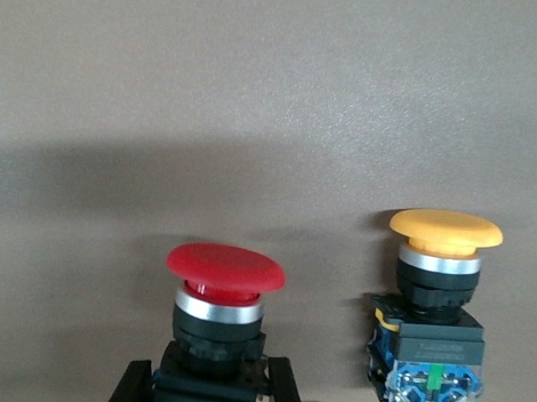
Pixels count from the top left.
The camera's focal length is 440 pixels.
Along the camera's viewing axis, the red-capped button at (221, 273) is 14 centimeters out.
